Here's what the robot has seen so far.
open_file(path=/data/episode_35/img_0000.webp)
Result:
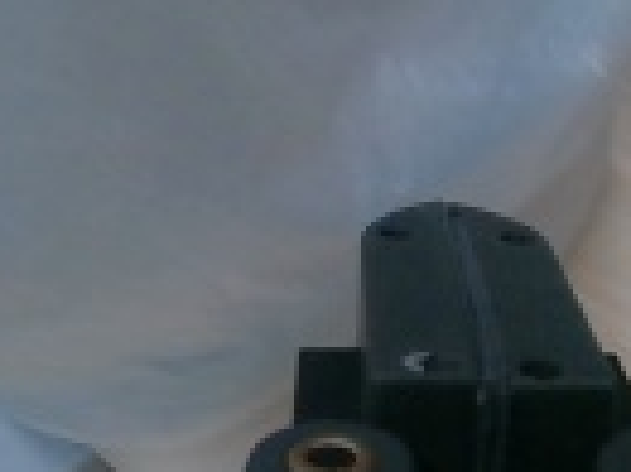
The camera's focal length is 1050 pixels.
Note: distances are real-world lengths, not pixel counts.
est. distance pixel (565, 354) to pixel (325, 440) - 2.1 centimetres.
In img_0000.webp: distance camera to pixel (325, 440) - 7.5 centimetres.
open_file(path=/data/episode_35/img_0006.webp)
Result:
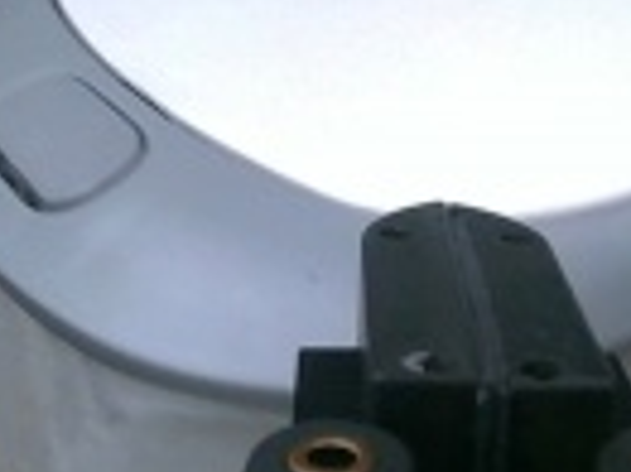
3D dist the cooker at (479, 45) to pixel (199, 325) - 7.1 centimetres.
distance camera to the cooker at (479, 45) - 17.4 centimetres.
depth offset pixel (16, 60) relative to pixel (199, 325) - 6.3 centimetres.
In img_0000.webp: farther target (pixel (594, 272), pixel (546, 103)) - Pixel (594, 272).
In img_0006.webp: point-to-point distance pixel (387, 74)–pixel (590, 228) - 4.9 centimetres.
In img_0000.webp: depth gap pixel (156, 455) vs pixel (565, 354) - 13.4 centimetres.
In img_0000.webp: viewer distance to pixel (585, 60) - 16.3 centimetres.
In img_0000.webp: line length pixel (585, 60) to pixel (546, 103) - 0.9 centimetres.
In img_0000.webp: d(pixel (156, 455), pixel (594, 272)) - 12.9 centimetres.
